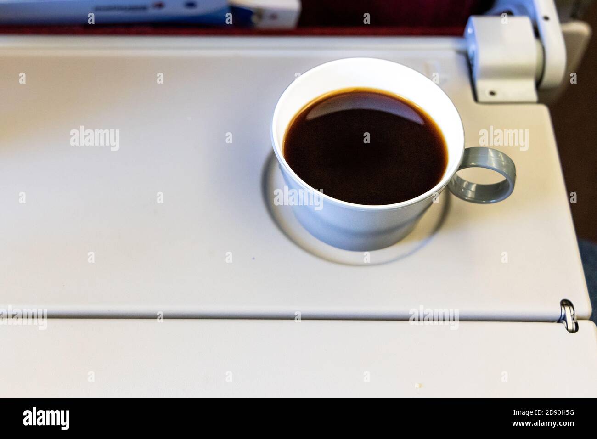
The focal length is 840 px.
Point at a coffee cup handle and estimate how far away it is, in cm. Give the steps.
Pixel: (487, 163)
Opposite edges: (452, 192), (513, 162)
Apparent size = sqrt((513 - 452)^2 + (192 - 162)^2) = 68 px
Actual size: about 3.0 cm
Depth = focal length * actual size / apparent size = 840 * 3.0 / 68 = 37.1 cm
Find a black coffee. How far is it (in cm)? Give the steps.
Pixel: (365, 147)
Opposite edges: (285, 136), (447, 159)
Apparent size = sqrt((447 - 285)^2 + (159 - 136)^2) = 164 px
Actual size: about 7.3 cm
Depth = focal length * actual size / apparent size = 840 * 7.3 / 164 = 37.4 cm
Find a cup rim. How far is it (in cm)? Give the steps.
Pixel: (348, 204)
Opposite edges: (273, 112), (456, 170)
Apparent size = sqrt((456 - 273)^2 + (170 - 112)^2) = 192 px
Actual size: about 7.8 cm
Depth = focal length * actual size / apparent size = 840 * 7.8 / 192 = 34.1 cm
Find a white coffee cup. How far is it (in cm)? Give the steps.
Pixel: (400, 214)
Opposite edges: (273, 119), (508, 194)
Apparent size = sqrt((508 - 273)^2 + (194 - 119)^2) = 247 px
Actual size: about 10.9 cm
Depth = focal length * actual size / apparent size = 840 * 10.9 / 247 = 37.1 cm
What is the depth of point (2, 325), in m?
0.364
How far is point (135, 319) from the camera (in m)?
0.365
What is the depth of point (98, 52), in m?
0.426
